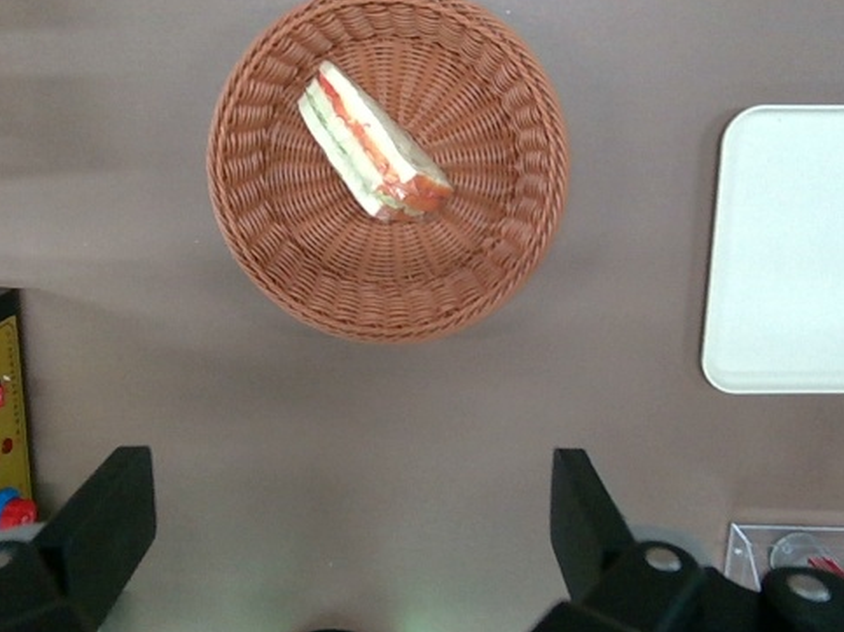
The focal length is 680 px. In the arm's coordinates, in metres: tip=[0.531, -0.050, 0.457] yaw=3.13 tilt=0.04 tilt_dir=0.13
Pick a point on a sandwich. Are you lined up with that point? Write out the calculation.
Sandwich: at (371, 147)
Spot straight below the gripper: (409, 215)
Gap right in the image ≈ -0.025 m
Gap up in the image ≈ 0.063 m
Image right, in the arm's axes = (cos(yaw), sin(yaw)) = (cos(3.13), sin(3.13)) = (-1.000, 0.012)
Image up, in the arm's axes = (-sin(yaw), cos(yaw)) = (-0.012, -1.000)
Move = gap right * image right + gap up * image up = -0.025 * (-1.000, 0.012) + 0.063 * (-0.012, -1.000) = (0.024, -0.063) m
Goal = tip + move = (0.531, -0.050) + (0.024, -0.063) = (0.555, -0.113) m
Length of the move = sqrt(0.024^2 + (-0.063)^2) = 0.067 m
Lined up (within 0.02 m)? 0.067 >= 0.02, so no
